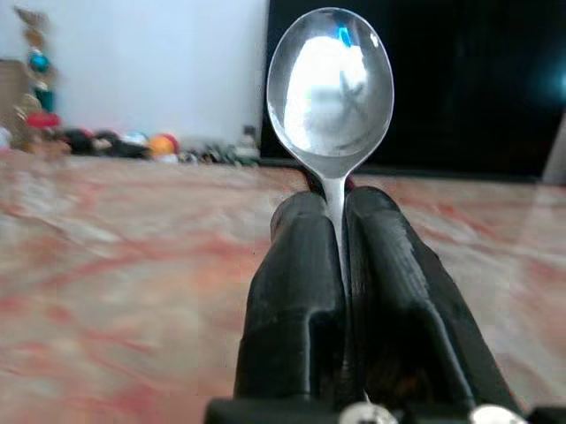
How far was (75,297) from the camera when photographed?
0.339 meters

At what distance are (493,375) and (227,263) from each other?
1.246 feet

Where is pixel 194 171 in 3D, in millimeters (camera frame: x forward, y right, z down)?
(848, -214, -87)

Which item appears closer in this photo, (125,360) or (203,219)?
(125,360)

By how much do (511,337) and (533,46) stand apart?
81.2 centimetres

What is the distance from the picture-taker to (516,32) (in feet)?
2.763

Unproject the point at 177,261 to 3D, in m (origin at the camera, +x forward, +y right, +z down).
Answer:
(0.418, -0.125, 0.063)

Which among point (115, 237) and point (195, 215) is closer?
point (115, 237)

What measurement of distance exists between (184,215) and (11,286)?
24.1 centimetres

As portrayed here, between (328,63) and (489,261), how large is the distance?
478 millimetres

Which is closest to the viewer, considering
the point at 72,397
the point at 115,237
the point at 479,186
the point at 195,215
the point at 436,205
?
the point at 72,397

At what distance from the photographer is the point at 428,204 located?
71.9cm

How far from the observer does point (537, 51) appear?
85.4 cm

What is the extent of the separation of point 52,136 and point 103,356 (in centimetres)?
84.2

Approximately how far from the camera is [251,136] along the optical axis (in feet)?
3.141

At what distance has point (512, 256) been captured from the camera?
1.697 feet

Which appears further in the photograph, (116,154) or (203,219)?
(116,154)

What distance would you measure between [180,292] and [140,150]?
2.202 feet

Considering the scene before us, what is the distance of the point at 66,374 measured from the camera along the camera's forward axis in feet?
0.845

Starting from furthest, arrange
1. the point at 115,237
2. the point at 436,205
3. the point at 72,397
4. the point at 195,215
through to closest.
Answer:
the point at 436,205, the point at 195,215, the point at 115,237, the point at 72,397

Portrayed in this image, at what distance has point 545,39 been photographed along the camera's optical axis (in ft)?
2.779

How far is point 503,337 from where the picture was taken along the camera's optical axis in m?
0.345

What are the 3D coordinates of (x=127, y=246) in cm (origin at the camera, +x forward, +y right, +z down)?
(43.6, -19.2, 4.6)
